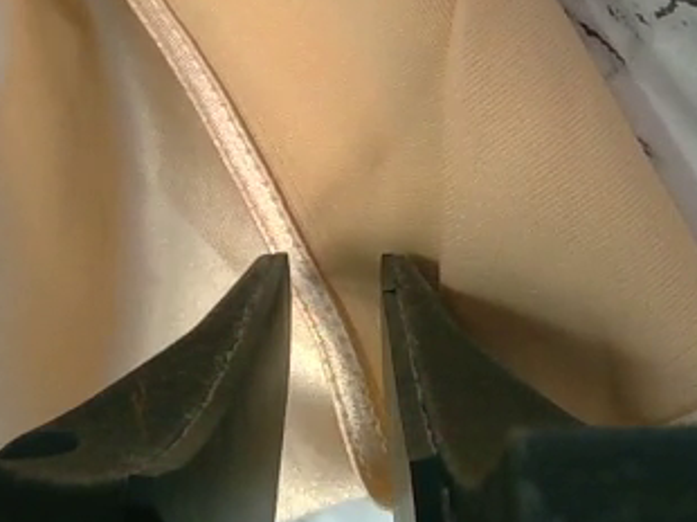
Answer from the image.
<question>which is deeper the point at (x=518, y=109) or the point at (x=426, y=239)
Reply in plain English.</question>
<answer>Between the point at (x=518, y=109) and the point at (x=426, y=239), the object deeper in the scene is the point at (x=426, y=239).</answer>
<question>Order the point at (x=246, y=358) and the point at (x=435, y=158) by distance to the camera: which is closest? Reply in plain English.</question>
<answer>Comparing the point at (x=246, y=358) and the point at (x=435, y=158), the smaller distance from the camera belongs to the point at (x=246, y=358).</answer>
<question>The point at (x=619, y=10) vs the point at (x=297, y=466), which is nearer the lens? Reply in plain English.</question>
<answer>The point at (x=619, y=10) and the point at (x=297, y=466) differ in depth, and the closer of them is the point at (x=619, y=10).</answer>
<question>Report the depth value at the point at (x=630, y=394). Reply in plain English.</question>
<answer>Relative to the camera, the point at (x=630, y=394) sits at a depth of 12.5 centimeters.</answer>
